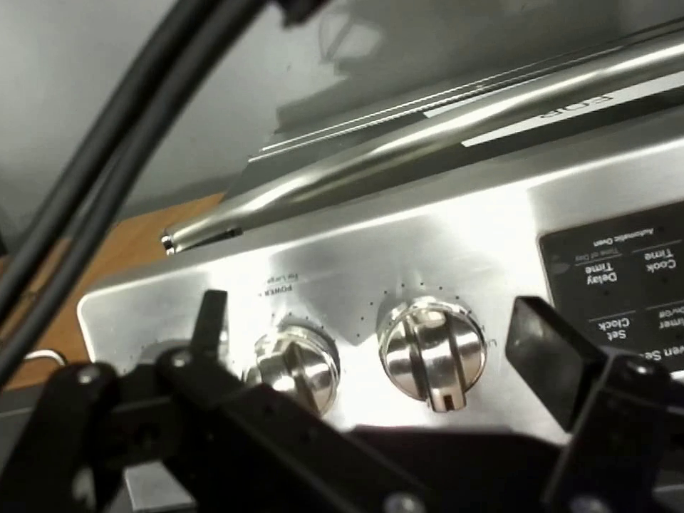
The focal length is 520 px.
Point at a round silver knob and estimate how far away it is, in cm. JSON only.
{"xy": [433, 344], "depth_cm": 23.9}
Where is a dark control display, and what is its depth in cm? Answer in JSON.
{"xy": [638, 266], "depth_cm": 24.3}
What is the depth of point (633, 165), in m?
0.237
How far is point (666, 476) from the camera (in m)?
0.240
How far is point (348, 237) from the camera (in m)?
0.266
